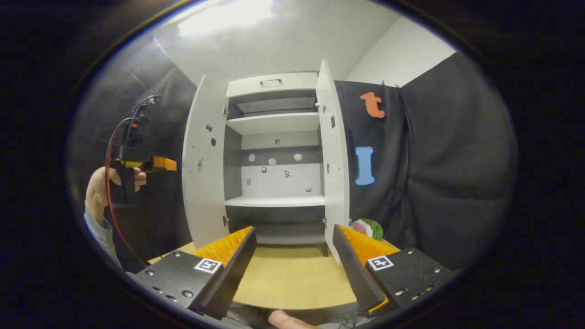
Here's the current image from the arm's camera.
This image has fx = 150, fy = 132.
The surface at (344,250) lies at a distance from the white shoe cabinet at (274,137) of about 34.7 in.
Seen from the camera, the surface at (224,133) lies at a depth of 26.8 in.
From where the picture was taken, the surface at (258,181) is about 35.9 in away.
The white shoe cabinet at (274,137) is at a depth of 36.1 in.
